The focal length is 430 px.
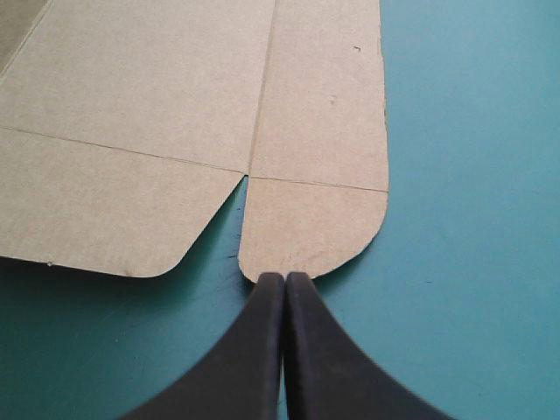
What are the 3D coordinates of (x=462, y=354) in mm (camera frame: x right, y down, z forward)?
(99, 89, 235)

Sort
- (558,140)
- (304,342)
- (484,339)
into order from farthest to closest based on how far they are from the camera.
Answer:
(558,140)
(484,339)
(304,342)

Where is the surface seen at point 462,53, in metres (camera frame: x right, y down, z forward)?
(0.161, -0.120, 0.384)

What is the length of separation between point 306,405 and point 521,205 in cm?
28.3

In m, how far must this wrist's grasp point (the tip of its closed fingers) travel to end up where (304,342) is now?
0.039

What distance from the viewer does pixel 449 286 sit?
10.13 inches

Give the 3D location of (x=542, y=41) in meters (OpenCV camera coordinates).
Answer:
(0.242, -0.136, 0.399)

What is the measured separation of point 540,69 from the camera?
0.377 m

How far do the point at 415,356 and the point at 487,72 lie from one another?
10.12 inches

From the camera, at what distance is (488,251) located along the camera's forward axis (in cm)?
27.3

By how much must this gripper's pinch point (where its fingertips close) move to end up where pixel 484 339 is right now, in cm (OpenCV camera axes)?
(11.2, 5.0, 11.8)

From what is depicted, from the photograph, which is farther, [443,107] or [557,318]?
[443,107]

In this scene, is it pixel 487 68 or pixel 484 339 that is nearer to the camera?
pixel 484 339

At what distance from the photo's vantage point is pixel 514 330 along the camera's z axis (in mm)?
245

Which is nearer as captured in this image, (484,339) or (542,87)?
(484,339)

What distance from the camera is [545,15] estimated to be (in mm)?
423

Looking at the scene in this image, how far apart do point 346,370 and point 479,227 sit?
24.1cm

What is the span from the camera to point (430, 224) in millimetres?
283

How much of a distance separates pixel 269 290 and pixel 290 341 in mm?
15

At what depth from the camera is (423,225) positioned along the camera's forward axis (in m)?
0.282

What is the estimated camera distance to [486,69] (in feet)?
1.226

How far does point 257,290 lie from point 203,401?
42mm

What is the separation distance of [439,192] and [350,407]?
0.846ft

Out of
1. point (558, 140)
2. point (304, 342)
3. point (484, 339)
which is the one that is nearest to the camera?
point (304, 342)

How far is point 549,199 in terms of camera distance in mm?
299

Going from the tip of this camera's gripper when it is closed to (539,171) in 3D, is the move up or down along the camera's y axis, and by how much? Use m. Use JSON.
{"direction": "up", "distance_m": 0.046}

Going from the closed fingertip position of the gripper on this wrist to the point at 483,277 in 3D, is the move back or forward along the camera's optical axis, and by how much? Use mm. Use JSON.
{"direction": "forward", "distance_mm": 140}
